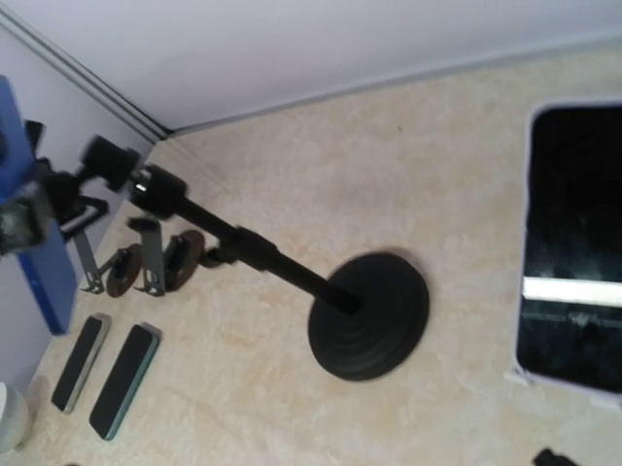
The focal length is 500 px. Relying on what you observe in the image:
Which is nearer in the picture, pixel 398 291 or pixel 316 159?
pixel 398 291

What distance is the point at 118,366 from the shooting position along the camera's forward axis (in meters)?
0.610

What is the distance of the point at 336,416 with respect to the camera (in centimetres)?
38.1

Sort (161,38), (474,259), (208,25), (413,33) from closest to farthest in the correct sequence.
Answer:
(474,259), (413,33), (208,25), (161,38)

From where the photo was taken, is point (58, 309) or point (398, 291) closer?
point (58, 309)

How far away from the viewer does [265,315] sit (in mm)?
497

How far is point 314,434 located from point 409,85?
37.9 cm

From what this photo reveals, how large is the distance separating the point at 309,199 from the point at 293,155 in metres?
0.092

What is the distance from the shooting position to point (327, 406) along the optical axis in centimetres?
39.2

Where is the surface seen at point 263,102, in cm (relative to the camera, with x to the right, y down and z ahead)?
(-6.7, -20.7, 76.6)

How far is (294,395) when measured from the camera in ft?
1.375

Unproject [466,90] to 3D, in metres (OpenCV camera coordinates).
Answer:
(0.161, -0.144, 0.477)

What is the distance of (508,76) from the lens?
448mm

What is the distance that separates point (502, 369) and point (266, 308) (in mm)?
253

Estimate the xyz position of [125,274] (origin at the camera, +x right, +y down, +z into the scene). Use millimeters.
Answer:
(-274, 62, 728)

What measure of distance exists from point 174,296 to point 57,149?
46.0cm

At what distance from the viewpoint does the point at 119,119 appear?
37.85 inches

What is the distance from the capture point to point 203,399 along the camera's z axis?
491mm

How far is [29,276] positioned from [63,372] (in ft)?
1.796

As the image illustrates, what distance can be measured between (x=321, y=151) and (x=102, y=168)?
357mm

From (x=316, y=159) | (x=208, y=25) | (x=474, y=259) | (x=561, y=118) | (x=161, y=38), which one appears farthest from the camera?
(x=161, y=38)

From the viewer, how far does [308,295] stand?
1.554ft

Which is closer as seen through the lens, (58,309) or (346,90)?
(58,309)
